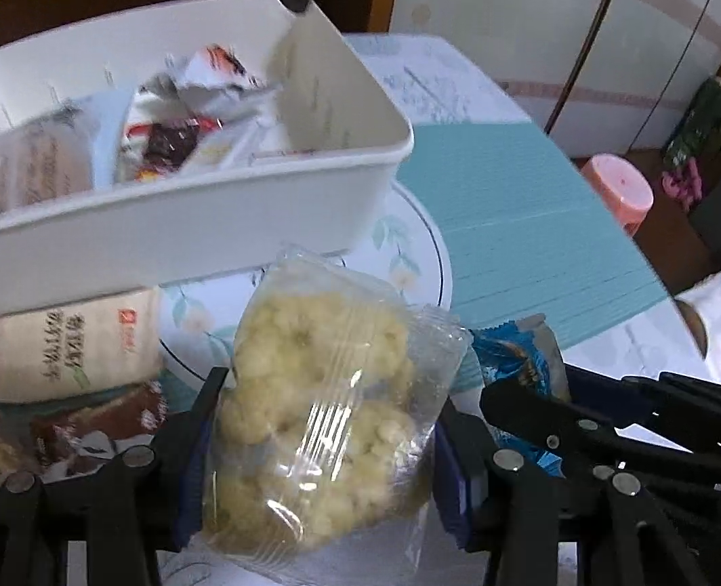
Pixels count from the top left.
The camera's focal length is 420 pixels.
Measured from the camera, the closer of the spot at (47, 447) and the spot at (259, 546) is the spot at (259, 546).
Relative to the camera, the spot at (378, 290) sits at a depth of 12 centimeters.
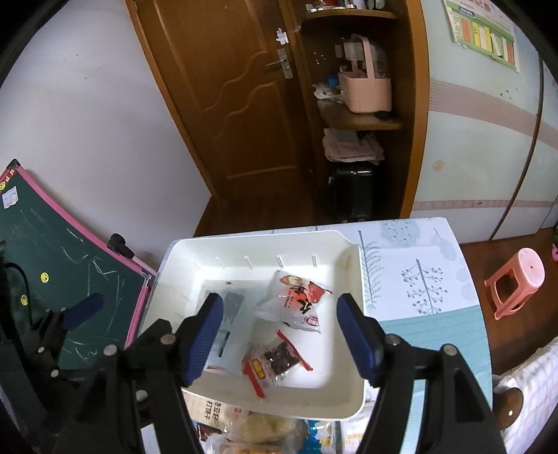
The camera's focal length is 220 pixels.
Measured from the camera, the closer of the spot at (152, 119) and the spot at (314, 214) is the spot at (152, 119).
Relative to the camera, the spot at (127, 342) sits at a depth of 47 centimeters.
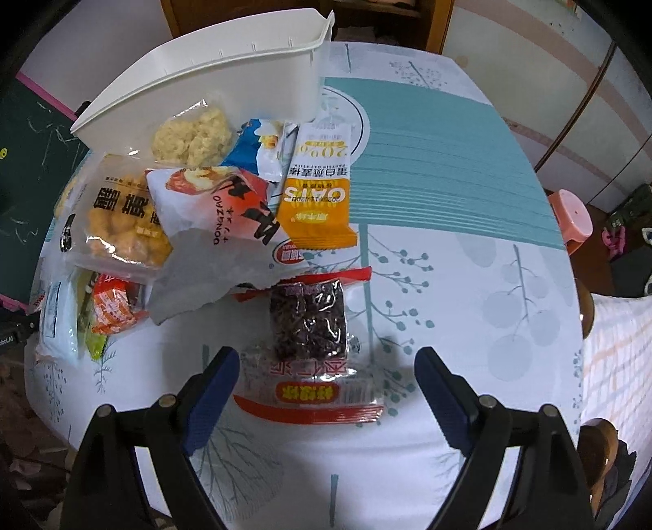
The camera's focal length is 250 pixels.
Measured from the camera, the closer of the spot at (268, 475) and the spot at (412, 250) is the spot at (268, 475).
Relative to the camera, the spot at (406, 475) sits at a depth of 11 centimeters.
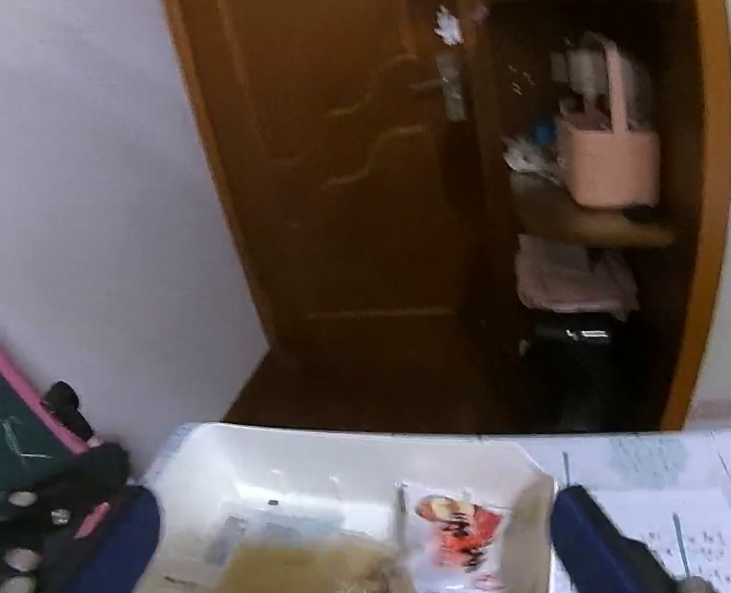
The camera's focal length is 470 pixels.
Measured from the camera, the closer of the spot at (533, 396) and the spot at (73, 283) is the spot at (73, 283).
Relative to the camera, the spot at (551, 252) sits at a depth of 115 centimeters.
